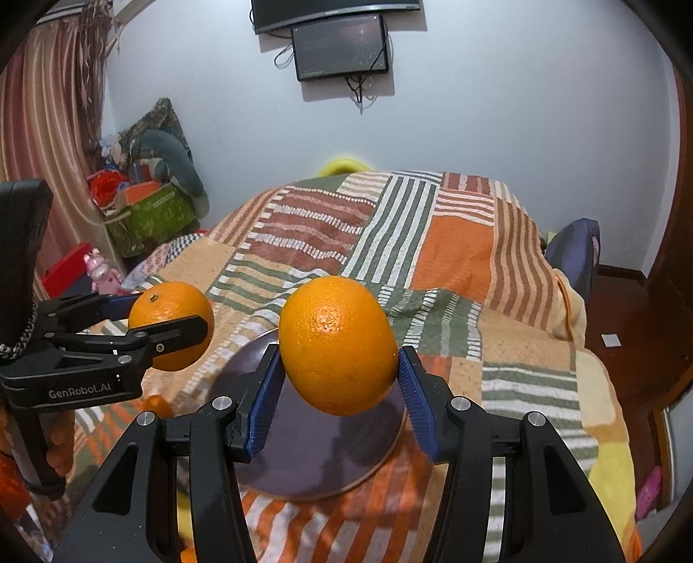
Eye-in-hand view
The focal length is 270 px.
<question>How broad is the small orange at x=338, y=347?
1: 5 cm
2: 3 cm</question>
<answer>1</answer>
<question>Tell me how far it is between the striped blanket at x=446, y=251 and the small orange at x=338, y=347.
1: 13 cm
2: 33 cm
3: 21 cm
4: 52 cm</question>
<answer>2</answer>
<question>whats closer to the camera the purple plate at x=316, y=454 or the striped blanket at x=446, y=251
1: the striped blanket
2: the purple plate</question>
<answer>2</answer>
